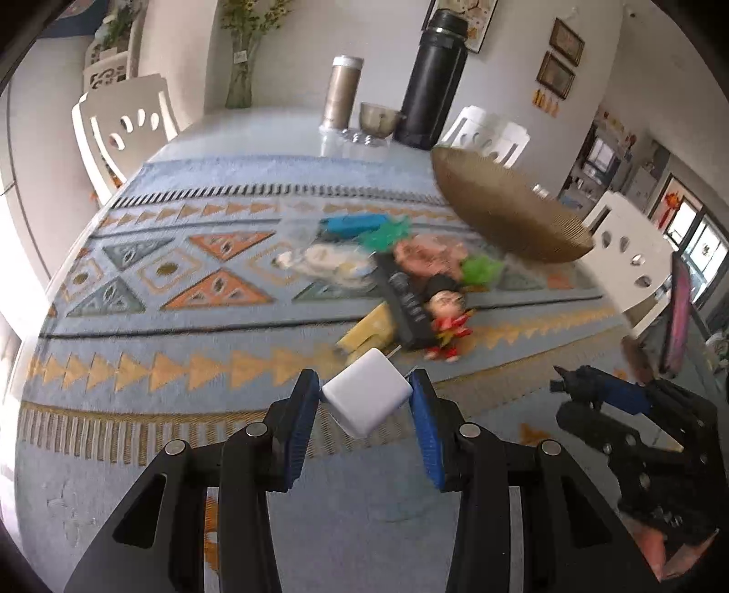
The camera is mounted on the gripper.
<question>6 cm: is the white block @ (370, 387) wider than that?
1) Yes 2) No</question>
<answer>2)</answer>
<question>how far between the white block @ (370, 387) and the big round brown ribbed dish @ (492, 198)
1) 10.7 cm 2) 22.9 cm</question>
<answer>2)</answer>
